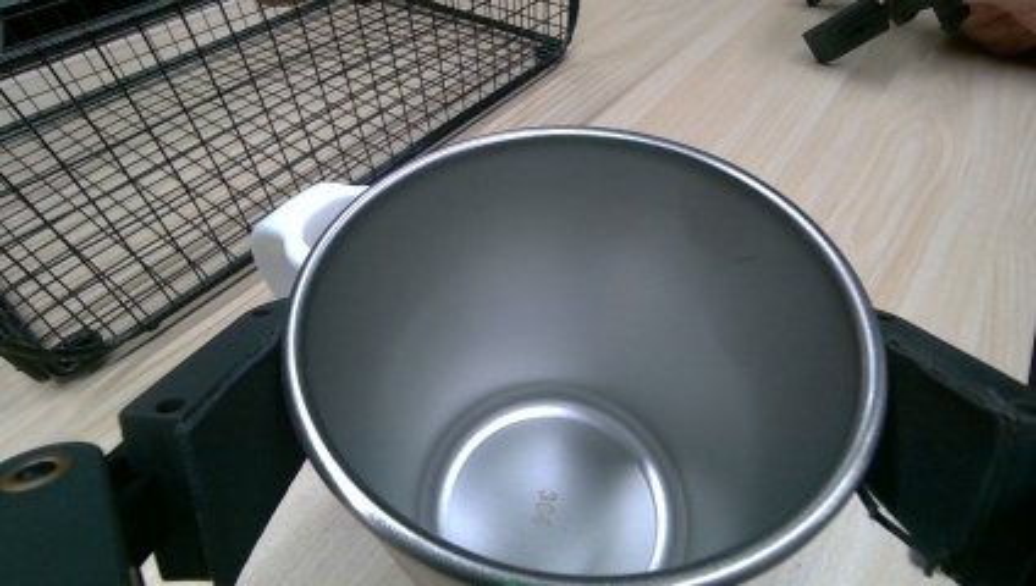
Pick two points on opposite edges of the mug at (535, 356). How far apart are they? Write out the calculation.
Real size ≈ 8.0 cm
Endpoints: (287, 356), (883, 356)
Size in the image = 883 − 287 = 596 px
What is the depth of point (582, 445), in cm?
12.3
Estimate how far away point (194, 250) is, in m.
0.235
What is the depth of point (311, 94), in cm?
32.1
